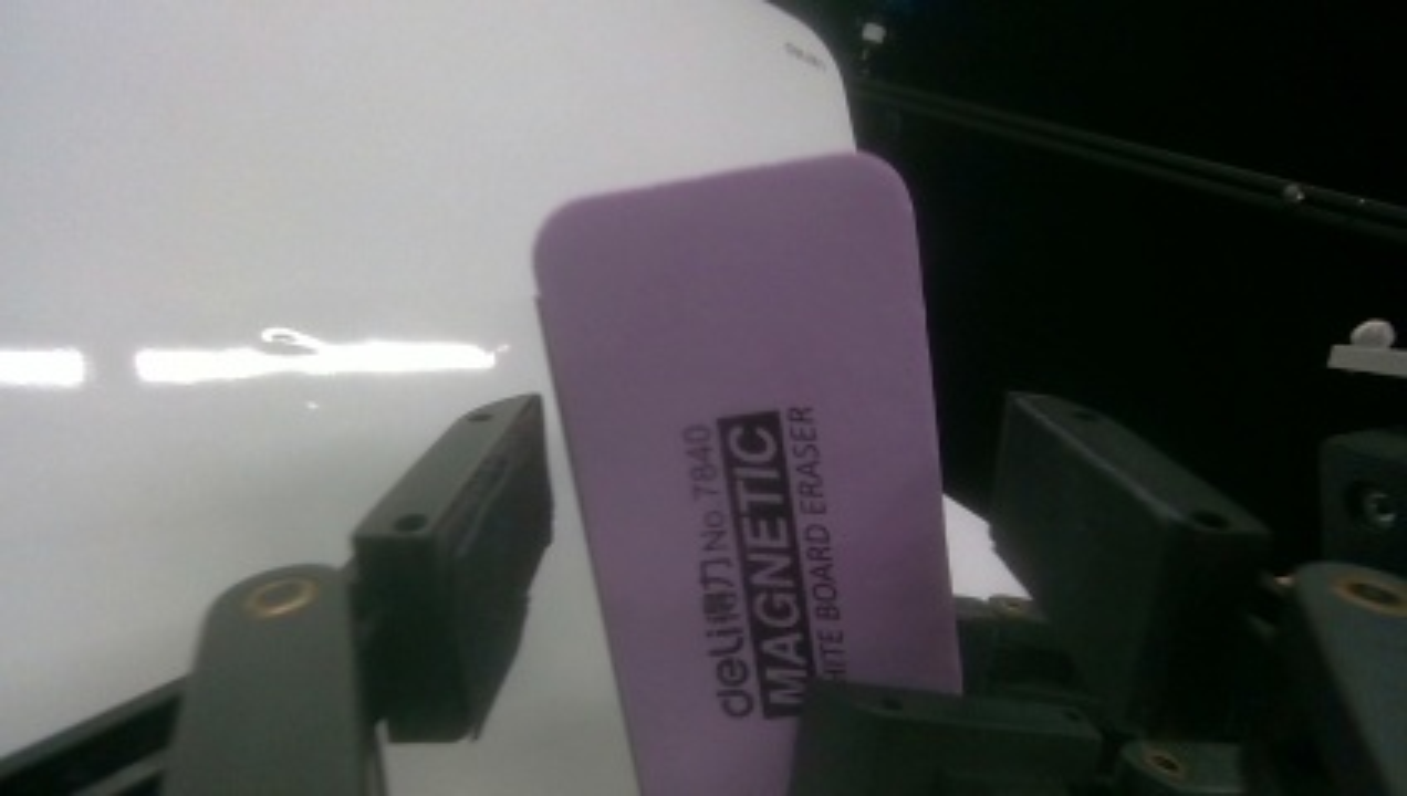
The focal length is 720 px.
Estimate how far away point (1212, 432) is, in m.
1.381
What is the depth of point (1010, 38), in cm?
148.2
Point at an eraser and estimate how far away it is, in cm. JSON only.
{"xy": [731, 283], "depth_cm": 9.5}
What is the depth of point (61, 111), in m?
0.140
